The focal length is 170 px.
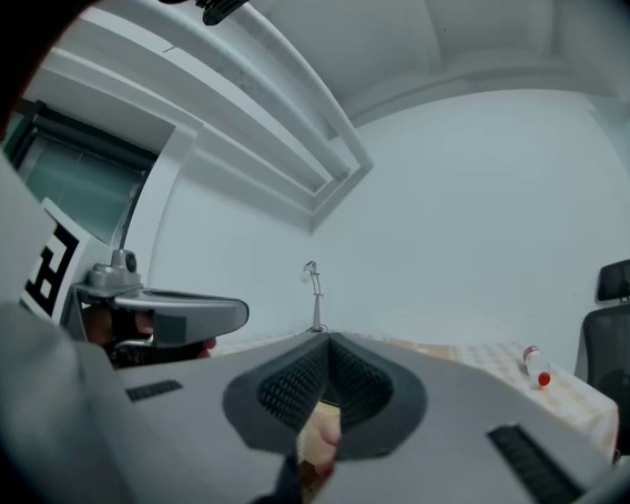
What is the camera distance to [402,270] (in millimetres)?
821

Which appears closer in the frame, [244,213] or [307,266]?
[307,266]

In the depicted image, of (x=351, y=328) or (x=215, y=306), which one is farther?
(x=351, y=328)

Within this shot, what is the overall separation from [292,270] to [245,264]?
332mm

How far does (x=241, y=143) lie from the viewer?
2.935 ft

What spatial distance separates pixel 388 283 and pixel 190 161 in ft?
3.95

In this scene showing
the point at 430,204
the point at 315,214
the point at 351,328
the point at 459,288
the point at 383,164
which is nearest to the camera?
the point at 459,288

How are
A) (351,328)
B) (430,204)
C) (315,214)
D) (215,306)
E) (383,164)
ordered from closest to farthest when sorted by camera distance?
1. (215,306)
2. (430,204)
3. (351,328)
4. (383,164)
5. (315,214)

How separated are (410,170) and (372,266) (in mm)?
661

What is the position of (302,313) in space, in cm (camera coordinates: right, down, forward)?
(-9.1, 42.3, 111.0)

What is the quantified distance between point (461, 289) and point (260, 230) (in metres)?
1.11

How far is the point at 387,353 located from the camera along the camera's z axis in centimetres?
6.7

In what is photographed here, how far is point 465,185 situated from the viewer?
66.9 cm

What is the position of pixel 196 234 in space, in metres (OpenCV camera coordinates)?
(-0.539, -0.077, 0.680)

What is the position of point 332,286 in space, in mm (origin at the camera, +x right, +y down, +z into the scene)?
(112, 230, 1076)

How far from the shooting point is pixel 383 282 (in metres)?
0.87

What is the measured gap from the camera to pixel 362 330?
0.89 m

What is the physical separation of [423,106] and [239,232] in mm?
1602

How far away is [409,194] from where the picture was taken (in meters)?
0.87

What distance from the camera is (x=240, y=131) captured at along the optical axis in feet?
2.80

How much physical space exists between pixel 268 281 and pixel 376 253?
64.9 centimetres

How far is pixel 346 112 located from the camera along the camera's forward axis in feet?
5.09
